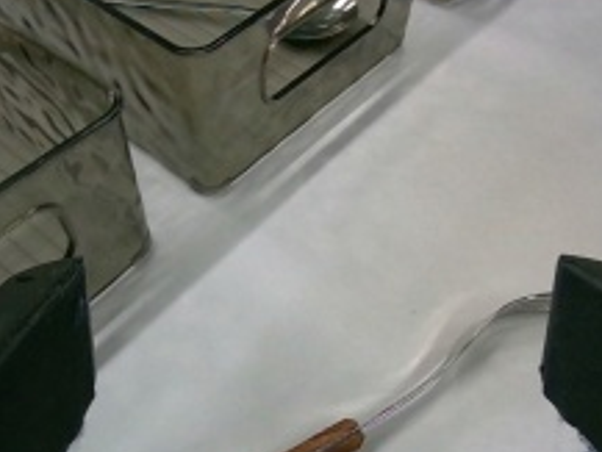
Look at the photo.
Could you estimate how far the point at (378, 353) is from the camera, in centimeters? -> Estimated at 22.1cm.
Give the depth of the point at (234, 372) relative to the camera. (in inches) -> Roughly 8.4in.
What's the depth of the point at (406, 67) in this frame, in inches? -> Roughly 12.6in from the viewpoint.
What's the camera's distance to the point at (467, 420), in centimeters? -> Approximately 20.7cm.
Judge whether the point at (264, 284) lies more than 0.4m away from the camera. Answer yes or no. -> no
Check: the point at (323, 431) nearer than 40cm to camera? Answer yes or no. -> yes
